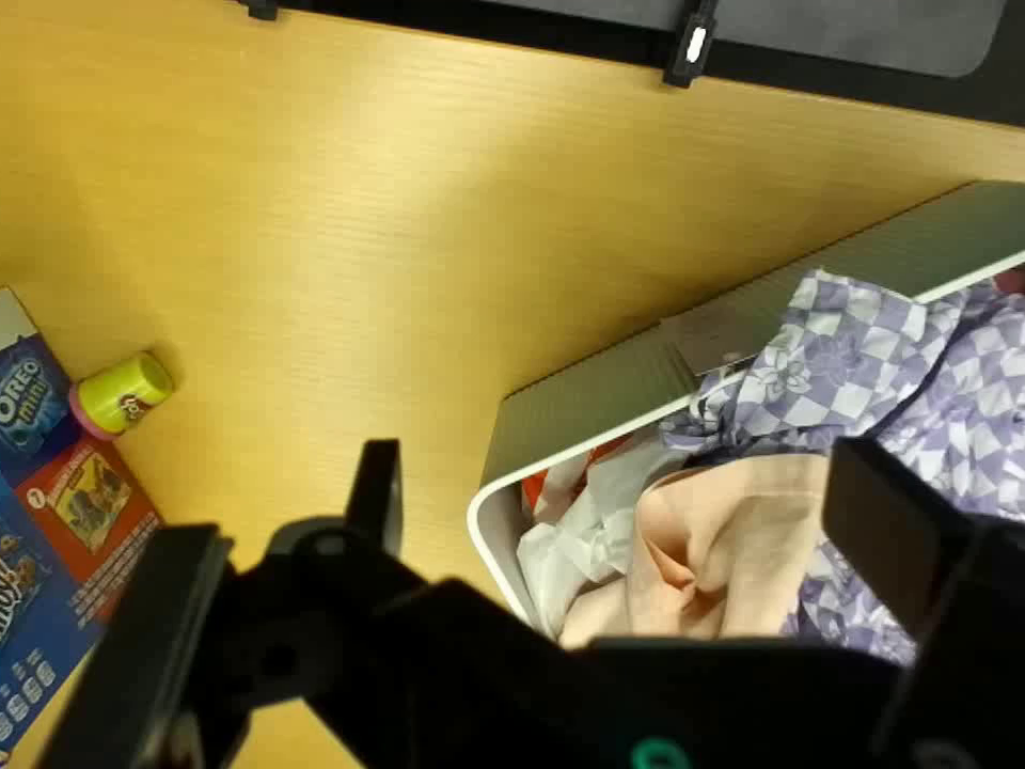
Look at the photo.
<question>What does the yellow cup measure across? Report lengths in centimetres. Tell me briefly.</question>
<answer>Just about 4.5 centimeters.</answer>
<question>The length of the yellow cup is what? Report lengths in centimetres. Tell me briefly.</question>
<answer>around 7.3 centimeters</answer>
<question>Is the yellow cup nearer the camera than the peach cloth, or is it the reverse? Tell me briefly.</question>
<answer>Pretty sure it's the peach cloth.</answer>
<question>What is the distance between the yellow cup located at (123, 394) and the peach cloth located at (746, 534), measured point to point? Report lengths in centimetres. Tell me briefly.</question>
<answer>That's roughly 43.3 centimeters.</answer>
